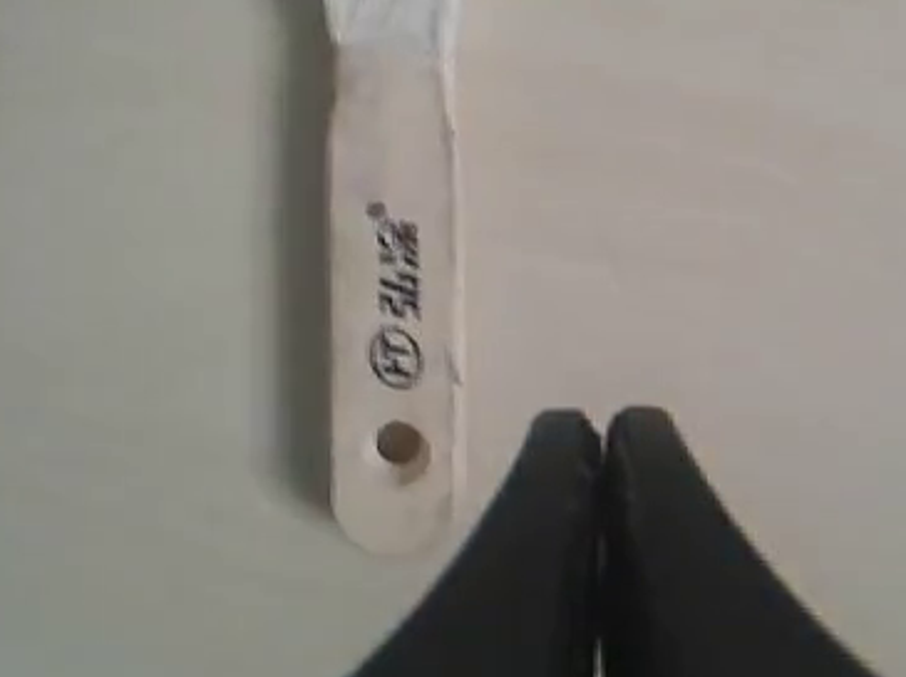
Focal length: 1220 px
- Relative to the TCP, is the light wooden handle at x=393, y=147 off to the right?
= Nope
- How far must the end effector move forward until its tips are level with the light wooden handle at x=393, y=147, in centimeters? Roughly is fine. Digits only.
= 11
